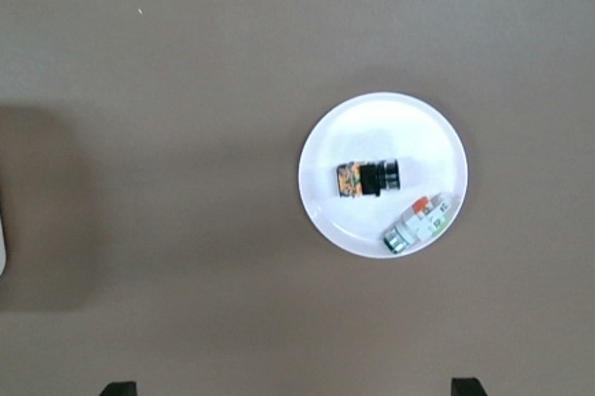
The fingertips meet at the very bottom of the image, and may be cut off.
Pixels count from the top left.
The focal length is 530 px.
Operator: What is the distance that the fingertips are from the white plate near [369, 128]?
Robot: 44.3cm
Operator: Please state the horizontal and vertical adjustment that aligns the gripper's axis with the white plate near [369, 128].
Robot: 5.8cm to the right, 8.6cm up
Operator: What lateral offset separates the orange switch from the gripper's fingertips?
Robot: 5.8cm to the right
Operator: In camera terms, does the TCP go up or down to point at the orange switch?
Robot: up
